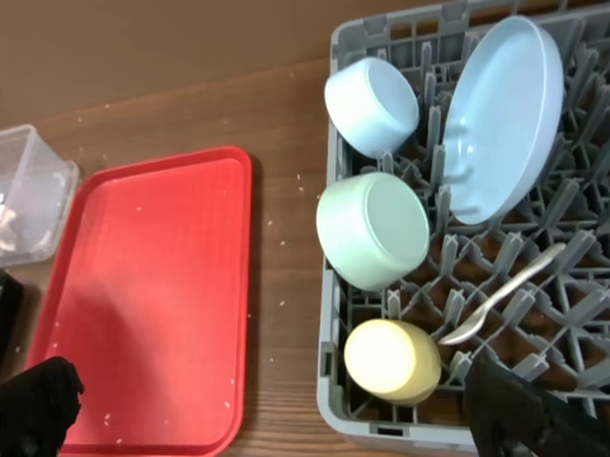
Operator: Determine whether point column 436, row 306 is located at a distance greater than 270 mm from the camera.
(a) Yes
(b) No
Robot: a
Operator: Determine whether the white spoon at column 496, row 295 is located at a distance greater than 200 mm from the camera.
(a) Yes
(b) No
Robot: a
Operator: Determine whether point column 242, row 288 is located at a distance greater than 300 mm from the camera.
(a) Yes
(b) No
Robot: a
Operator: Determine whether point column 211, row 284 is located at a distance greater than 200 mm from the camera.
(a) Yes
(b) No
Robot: a
